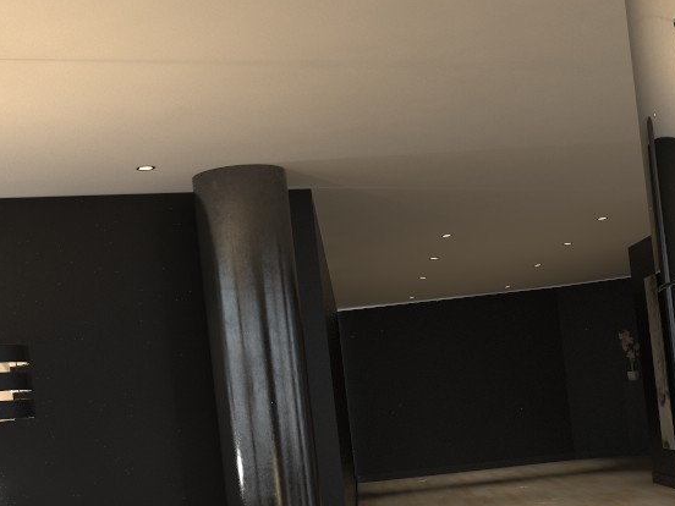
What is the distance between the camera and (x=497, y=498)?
12366 mm

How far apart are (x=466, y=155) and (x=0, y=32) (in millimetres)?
3410

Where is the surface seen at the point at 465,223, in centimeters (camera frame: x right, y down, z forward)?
(109, -25, 932)

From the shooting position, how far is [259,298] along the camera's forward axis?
20.0ft

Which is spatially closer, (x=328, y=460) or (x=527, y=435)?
(x=328, y=460)

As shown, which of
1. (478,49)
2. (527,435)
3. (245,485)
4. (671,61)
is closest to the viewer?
(671,61)

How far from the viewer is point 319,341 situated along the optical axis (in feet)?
22.7

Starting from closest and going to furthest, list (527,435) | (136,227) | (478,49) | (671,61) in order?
(671,61), (478,49), (136,227), (527,435)

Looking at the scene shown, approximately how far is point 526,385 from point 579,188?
29.6 ft

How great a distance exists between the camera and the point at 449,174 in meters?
7.13

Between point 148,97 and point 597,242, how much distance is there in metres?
7.92

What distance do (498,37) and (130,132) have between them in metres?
1.85

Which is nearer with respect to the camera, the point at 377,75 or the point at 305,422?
the point at 377,75

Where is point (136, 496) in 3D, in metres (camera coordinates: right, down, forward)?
(-1.20, 1.45, 6.34)

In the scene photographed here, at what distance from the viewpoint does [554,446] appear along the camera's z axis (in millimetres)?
16654

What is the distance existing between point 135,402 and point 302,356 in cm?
108

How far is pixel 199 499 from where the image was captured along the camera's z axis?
6474 millimetres

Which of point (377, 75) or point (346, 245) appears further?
point (346, 245)

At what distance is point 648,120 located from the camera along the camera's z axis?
5.65 ft

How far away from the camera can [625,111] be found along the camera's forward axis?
5960 millimetres

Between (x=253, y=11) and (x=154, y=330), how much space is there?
3074 millimetres

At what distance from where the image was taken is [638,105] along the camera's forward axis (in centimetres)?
180

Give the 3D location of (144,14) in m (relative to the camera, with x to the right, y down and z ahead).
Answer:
(-0.65, -0.80, 3.80)
